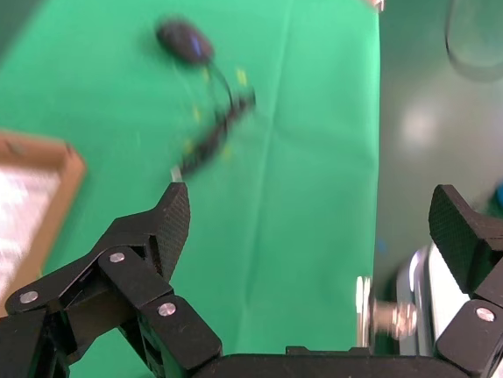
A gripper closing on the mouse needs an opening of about 6 centimetres.
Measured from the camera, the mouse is 61 centimetres away.
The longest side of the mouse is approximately 10 centimetres.
